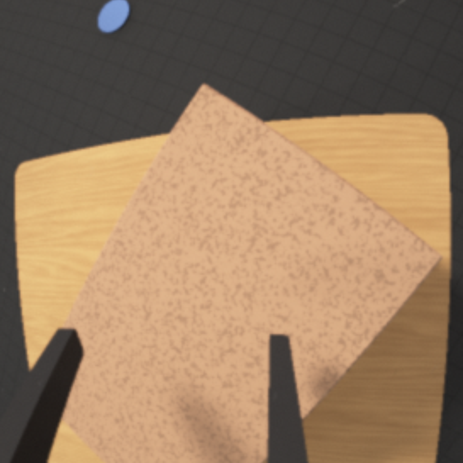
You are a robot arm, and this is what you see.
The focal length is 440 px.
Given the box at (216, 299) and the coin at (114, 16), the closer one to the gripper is the box.
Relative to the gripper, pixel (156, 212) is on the left.
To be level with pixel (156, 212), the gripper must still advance 43 mm.
